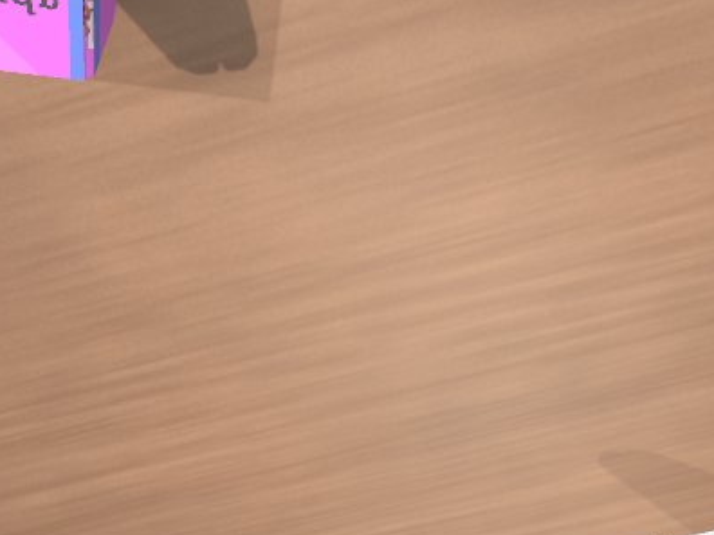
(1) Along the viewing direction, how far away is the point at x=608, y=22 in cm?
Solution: 13.6 centimeters
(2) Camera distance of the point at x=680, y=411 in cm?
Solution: 20.1 centimeters
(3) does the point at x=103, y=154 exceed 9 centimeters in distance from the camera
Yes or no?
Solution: Yes
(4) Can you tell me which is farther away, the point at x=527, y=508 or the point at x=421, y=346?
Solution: The point at x=527, y=508
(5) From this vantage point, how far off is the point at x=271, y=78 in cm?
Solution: 13.8 centimeters
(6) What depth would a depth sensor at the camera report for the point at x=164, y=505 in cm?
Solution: 20.9 centimeters
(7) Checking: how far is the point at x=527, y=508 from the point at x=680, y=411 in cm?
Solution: 4.8 centimeters
